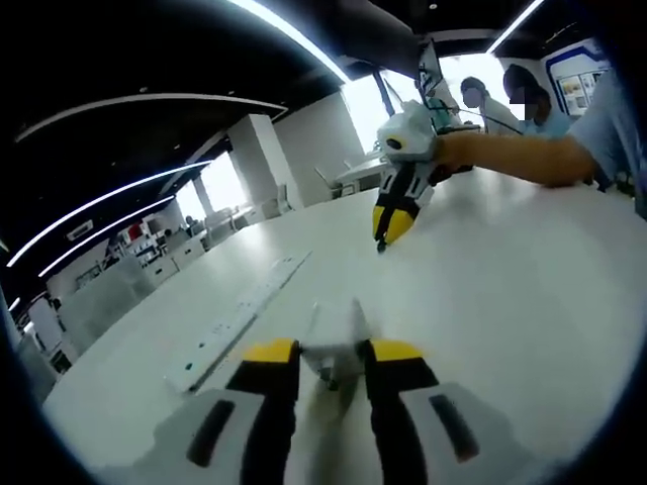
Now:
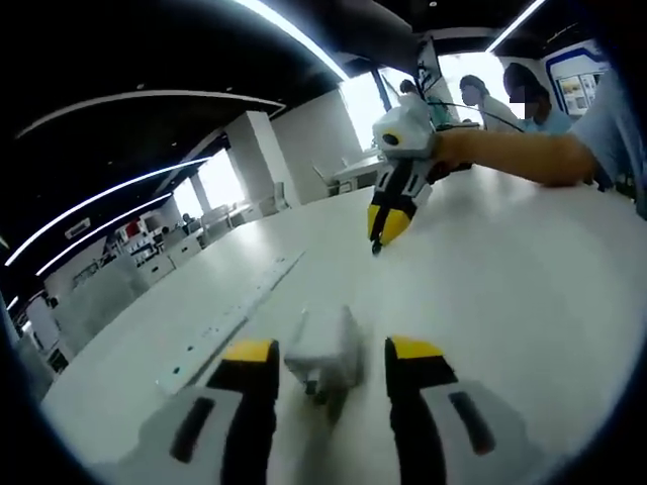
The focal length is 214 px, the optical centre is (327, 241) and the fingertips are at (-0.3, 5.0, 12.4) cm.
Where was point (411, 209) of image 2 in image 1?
[415, 210]
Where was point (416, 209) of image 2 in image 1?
[418, 210]
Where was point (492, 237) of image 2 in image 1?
[491, 236]
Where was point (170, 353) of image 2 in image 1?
[180, 350]
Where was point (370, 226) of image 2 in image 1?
[375, 227]
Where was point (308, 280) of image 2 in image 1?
[316, 278]
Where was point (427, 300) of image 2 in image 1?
[428, 294]
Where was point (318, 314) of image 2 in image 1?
[329, 308]
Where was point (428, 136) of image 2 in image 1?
[429, 140]
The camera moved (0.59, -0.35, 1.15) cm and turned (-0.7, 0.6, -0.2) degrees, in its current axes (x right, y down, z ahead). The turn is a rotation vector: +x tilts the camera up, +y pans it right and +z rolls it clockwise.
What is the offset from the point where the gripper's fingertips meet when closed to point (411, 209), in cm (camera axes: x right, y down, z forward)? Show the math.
In image 1: (415, 210)
Lens distortion: small
With the camera's turn undone = (415, 210) rotated by (0.7, -0.6, 0.2) degrees = (413, 208)
Shift in x = 413 − 411 = 2 px, too small to triangulate
Estimated depth ≈ 25.0 cm
Right of the camera ≈ 10.5 cm
Down from the camera ≈ -4.0 cm
From the fingertips = (right, down, depth) − fingertips = (10.5, -4.0, 25.0) − (-0.3, 5.0, 12.4) = (10.8, -9.0, 12.6) cm
Between the fingers? no
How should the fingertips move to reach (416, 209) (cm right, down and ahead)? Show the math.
In image 1: (418, 210)
Lens distortion: small
With the camera's turn undone = (418, 210) rotated by (0.7, -0.6, 0.2) degrees = (416, 208)
Shift in y = 208 − 209 = -1 px, too small to triangulate
Estimated depth ≈ 25.2 cm
Right of the camera ≈ 11.2 cm
Down from the camera ≈ -4.1 cm
From the fingertips = (right, down, depth) − fingertips = (11.2, -4.1, 25.2) − (-0.3, 5.0, 12.4) = (11.5, -9.1, 12.8) cm
Between the fingers? no
